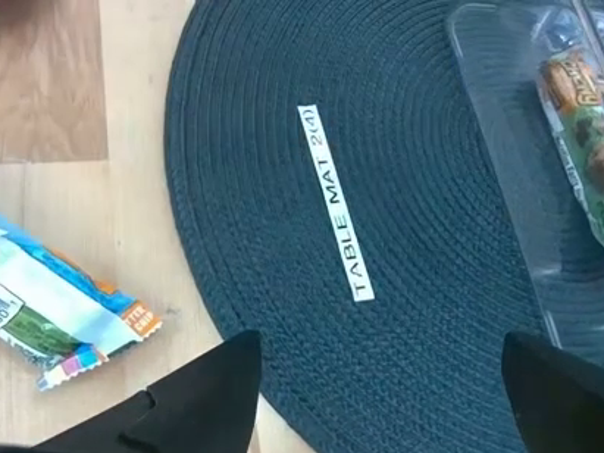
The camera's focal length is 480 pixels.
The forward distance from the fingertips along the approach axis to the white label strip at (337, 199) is 0.108 metres.
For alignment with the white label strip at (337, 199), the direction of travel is left.
